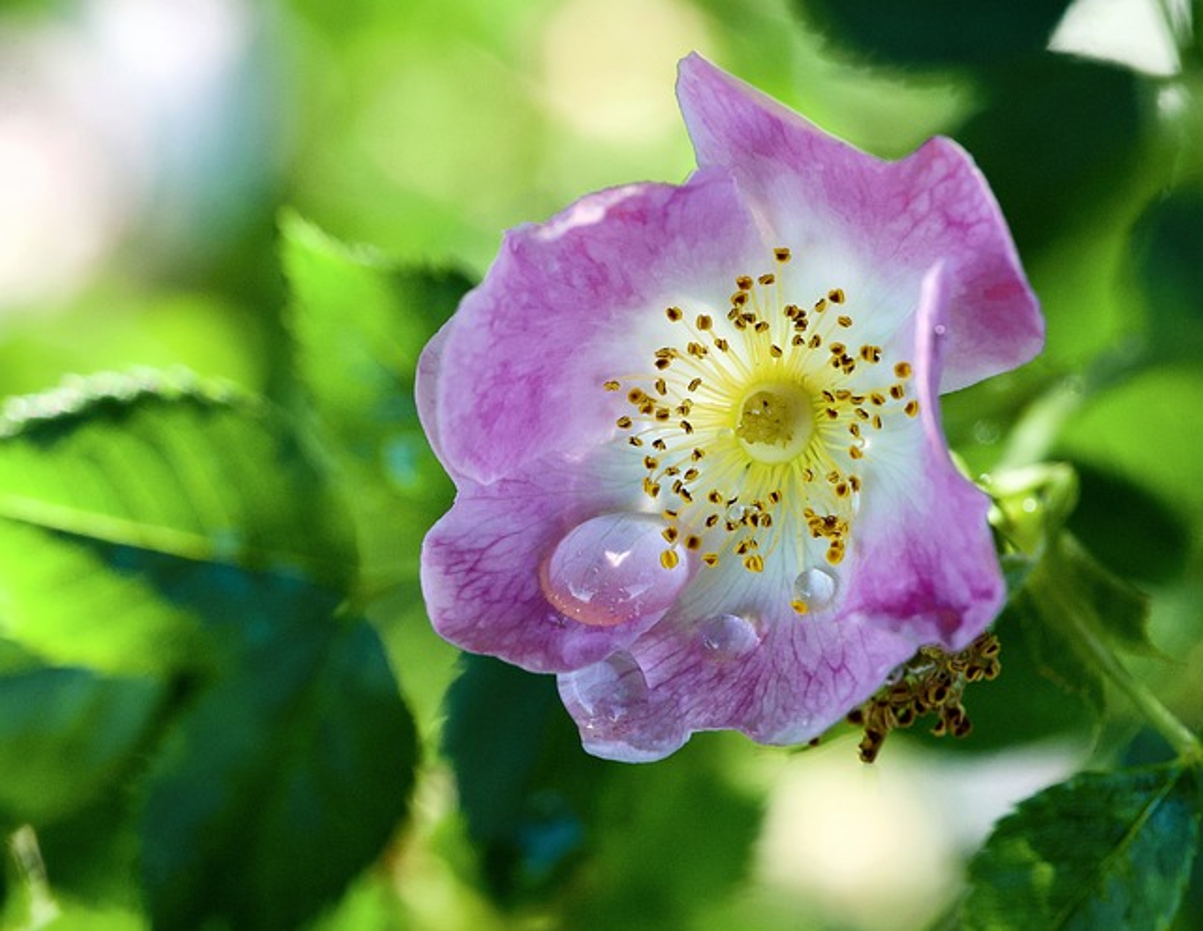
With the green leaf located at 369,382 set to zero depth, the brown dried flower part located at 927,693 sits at -2.4 cm.
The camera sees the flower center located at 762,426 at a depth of 16.8 cm.
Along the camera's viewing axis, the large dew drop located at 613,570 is 15.5 cm out.
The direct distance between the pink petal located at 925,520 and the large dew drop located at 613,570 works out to 2.2 cm.
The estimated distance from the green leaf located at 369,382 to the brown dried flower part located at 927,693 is 4.8 cm.
